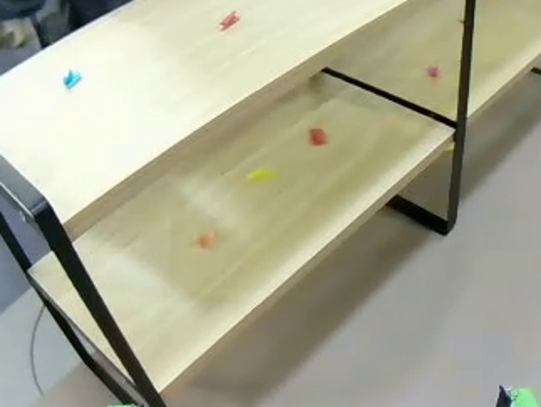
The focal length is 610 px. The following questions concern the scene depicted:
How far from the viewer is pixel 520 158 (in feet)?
2.61

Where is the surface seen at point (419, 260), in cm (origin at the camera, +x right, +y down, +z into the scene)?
(17.3, 6.5, 68.9)

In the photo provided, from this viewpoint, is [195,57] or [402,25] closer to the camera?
[195,57]

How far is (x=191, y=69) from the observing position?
0.40m

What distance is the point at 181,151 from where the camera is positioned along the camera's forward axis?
351 millimetres

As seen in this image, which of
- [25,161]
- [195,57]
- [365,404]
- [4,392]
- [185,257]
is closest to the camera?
[25,161]

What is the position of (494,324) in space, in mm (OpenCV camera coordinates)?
(240, 128, 613)

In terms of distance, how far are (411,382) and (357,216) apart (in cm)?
18.5

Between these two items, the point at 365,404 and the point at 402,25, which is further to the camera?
the point at 402,25

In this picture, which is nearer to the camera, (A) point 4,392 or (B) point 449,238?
(B) point 449,238

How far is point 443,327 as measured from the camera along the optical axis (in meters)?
0.62

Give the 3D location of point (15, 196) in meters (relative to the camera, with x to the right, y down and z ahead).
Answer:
(-0.138, -0.006, 0.310)

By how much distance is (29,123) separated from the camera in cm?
38.3

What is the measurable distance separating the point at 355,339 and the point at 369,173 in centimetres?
18.1

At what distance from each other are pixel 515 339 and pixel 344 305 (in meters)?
0.19

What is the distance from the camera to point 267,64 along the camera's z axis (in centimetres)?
39.2

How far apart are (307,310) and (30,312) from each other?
54.67 inches

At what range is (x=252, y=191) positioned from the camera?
1.890ft

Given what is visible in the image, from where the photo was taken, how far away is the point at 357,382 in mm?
589

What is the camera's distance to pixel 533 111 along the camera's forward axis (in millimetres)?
866

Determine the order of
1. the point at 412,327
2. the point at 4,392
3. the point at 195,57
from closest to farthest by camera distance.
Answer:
the point at 195,57 → the point at 412,327 → the point at 4,392

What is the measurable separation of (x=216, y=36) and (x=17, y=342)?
156.3cm

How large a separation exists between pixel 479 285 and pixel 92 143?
18.54 inches
